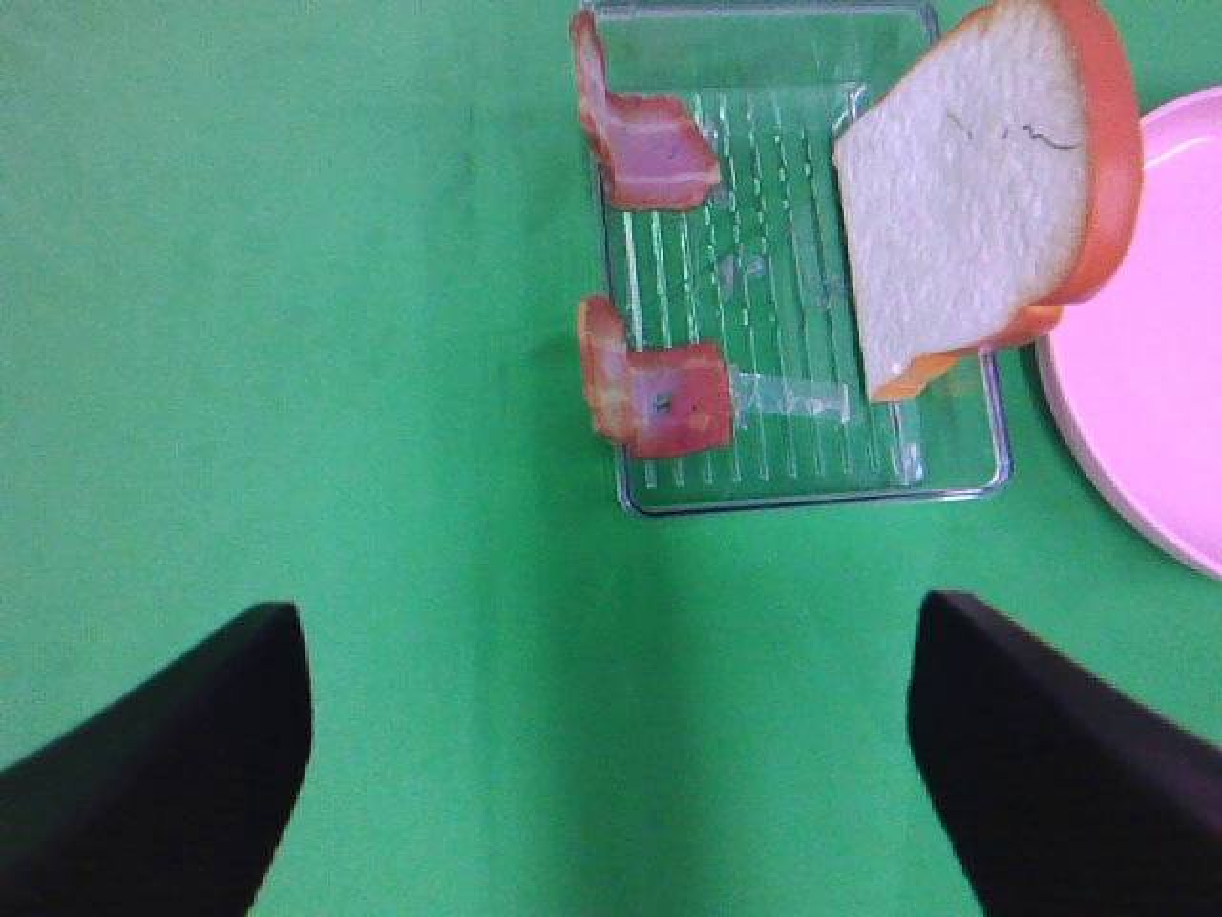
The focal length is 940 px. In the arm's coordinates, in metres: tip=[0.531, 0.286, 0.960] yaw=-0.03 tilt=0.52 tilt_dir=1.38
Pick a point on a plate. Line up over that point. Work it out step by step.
Plate: at (1131, 362)
Where the gripper would land: (536, 595)
Gap right in the picture ~ 0.230 m
Gap up in the picture ~ 0.093 m
Picture right, in the arm's axes = (cos(yaw), sin(yaw)) = (cos(-0.03), sin(-0.03)) = (1.000, -0.030)
Picture up, in the arm's axes = (-sin(yaw), cos(yaw)) = (0.030, 1.000)
Move = gap right * picture right + gap up * picture up = 0.230 * (1.000, -0.030) + 0.093 * (0.030, 1.000) = (0.233, 0.086) m
Goal = tip + move = (0.531, 0.286) + (0.233, 0.086) = (0.764, 0.372) m
Length of the move = sqrt(0.233**2 + 0.086**2) = 0.248 m
Lined up before moving (within 0.02 m)? 0.248 >= 0.02, so no
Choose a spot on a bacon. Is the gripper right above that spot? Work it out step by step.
Bacon: at (659, 163)
Where the gripper would land: (536, 595)
Gap right in the picture ~ 0.045 m
Gap up in the picture ~ 0.169 m
Picture right, in the arm's axes = (cos(yaw), sin(yaw)) = (cos(-0.03), sin(-0.03)) = (1.000, -0.030)
Picture up, in the arm's axes = (-sin(yaw), cos(yaw)) = (0.030, 1.000)
Move = gap right * picture right + gap up * picture up = 0.045 * (1.000, -0.030) + 0.169 * (0.030, 1.000) = (0.050, 0.168) m
Goal = tip + move = (0.531, 0.286) + (0.050, 0.168) = (0.581, 0.454) m
Length of the move = sqrt(0.050**2 + 0.168**2) = 0.175 m
Lined up (within 0.02 m)? 0.175 >= 0.02, so no
